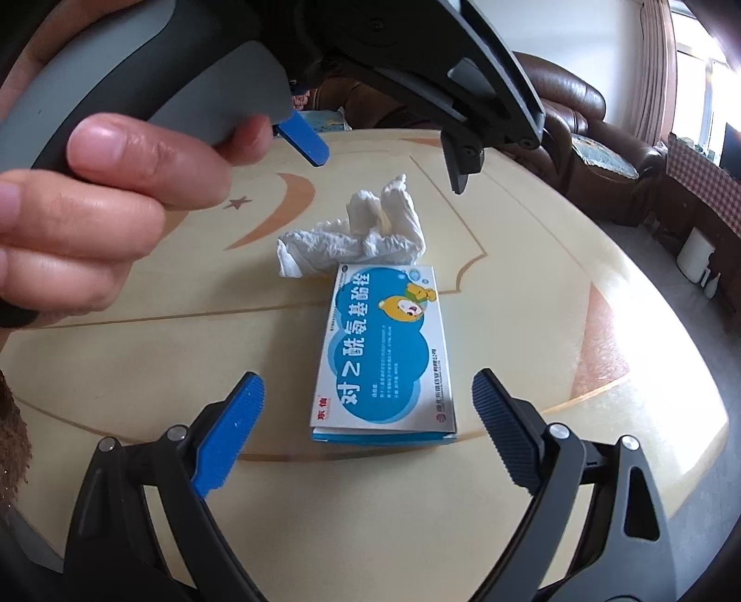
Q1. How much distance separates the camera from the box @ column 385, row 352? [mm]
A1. It's about 135mm away.

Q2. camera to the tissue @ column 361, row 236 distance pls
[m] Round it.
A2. That's 0.19m.

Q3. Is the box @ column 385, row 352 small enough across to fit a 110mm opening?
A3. yes

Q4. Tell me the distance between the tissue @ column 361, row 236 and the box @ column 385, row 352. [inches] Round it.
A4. They're about 3in apart.

